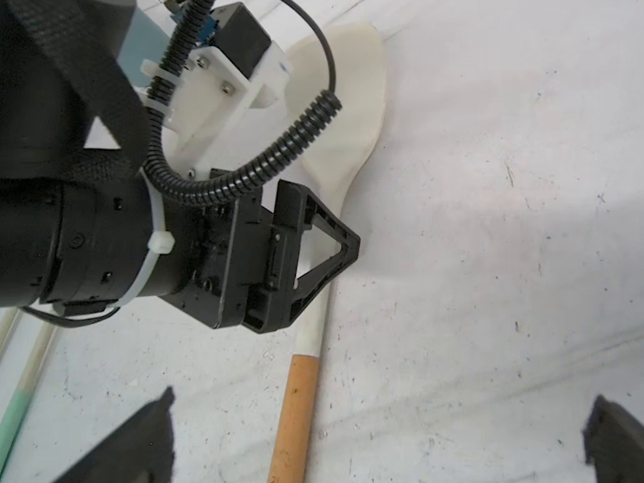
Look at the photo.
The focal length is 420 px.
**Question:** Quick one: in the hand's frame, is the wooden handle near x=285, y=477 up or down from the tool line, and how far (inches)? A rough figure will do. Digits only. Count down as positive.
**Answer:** 6

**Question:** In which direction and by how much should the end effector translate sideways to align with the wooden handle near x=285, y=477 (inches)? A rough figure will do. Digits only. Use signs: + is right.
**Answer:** -2

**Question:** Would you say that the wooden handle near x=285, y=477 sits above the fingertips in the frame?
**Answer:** no

